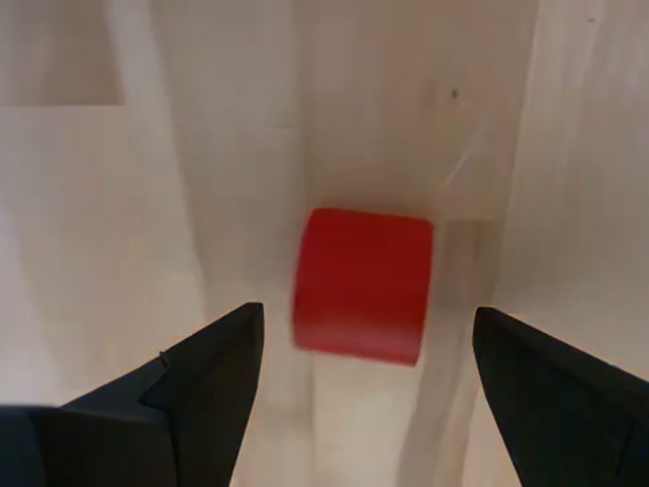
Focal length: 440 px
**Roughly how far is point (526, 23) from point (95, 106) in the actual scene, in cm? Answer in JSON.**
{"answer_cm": 11.8}

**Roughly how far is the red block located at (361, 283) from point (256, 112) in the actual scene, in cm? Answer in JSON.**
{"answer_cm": 5.7}

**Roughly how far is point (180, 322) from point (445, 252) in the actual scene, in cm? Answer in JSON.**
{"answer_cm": 9.5}

